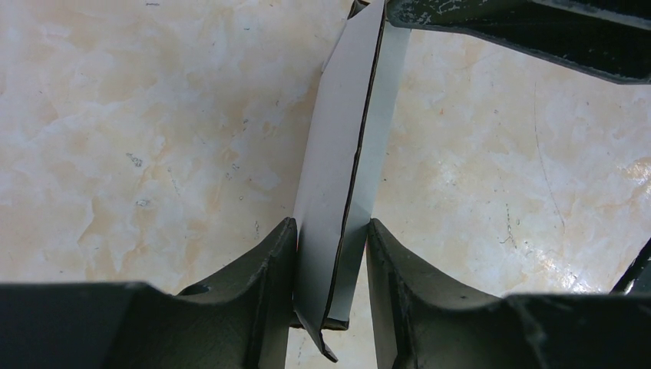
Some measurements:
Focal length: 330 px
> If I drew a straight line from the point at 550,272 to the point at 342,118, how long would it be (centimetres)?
20.4
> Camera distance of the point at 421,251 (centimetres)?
22.0
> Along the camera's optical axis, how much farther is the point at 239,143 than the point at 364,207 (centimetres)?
7.4
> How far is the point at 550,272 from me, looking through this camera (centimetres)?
23.5
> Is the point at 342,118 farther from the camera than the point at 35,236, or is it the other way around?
point at 35,236
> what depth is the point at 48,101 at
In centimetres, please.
18.5
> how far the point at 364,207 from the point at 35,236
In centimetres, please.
19.2
